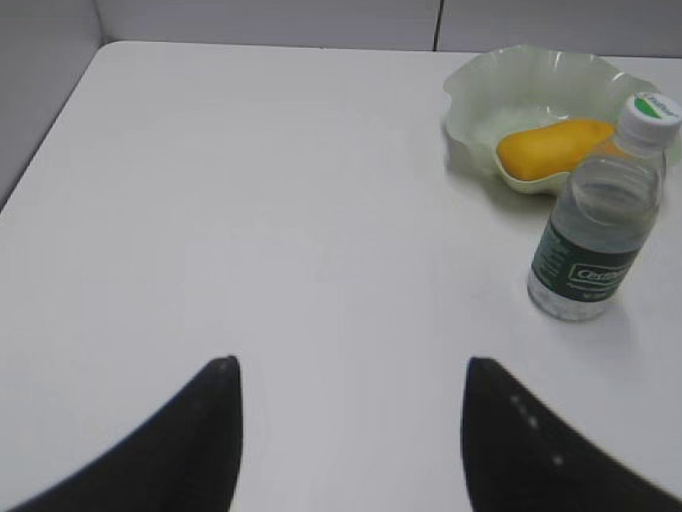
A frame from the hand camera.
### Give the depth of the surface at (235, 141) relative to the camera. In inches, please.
22.3 inches

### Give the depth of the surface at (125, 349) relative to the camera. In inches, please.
16.0 inches

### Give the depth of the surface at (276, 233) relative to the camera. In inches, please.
19.1 inches

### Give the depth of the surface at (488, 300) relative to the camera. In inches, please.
17.5 inches

